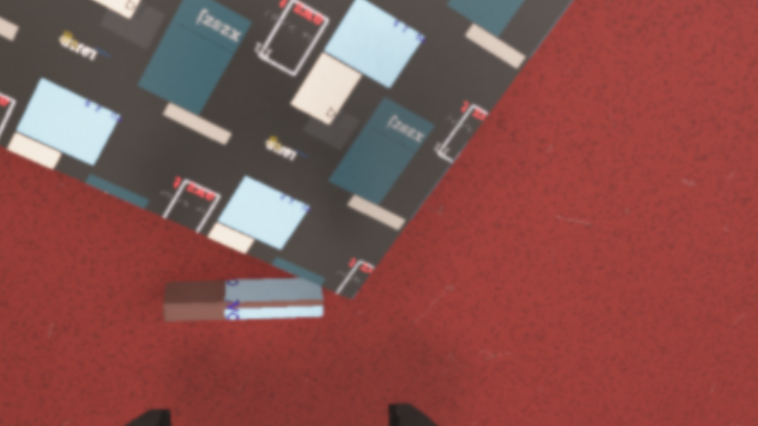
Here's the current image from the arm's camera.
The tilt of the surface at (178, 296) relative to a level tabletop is 88°.
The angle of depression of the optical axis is 58°.
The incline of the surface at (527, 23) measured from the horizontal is 0°.
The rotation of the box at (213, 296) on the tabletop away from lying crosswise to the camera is 5°.
